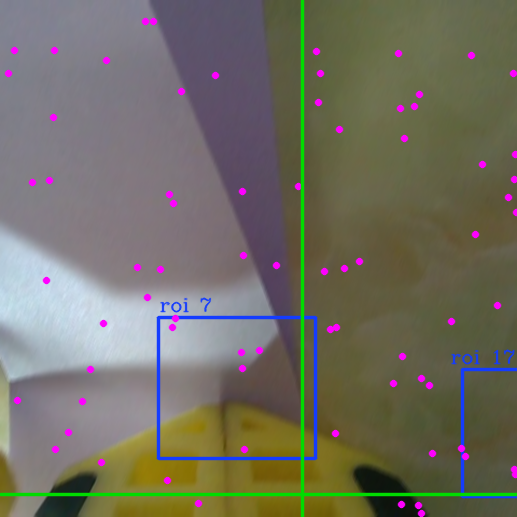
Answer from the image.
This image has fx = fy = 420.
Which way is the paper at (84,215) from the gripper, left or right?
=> Left.
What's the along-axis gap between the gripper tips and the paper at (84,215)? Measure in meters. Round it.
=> 0.02 metres.
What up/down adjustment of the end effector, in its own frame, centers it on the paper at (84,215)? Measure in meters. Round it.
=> Up 0.04 metres.
